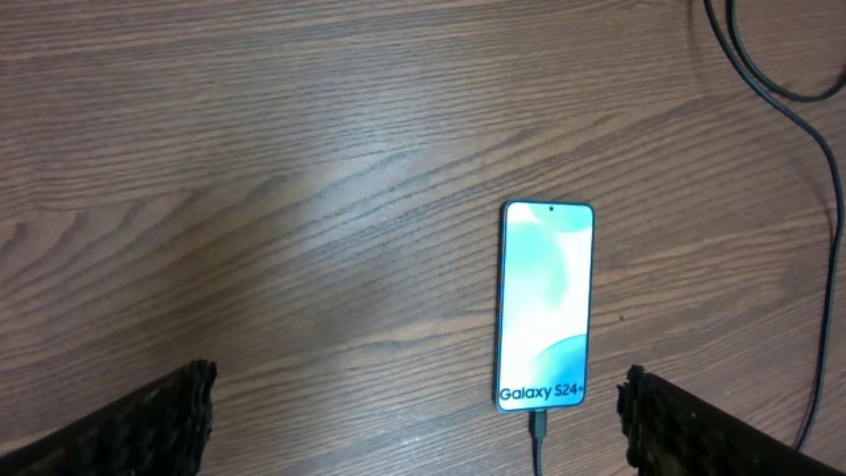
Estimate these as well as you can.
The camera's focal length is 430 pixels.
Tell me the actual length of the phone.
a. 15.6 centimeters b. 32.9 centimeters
a.
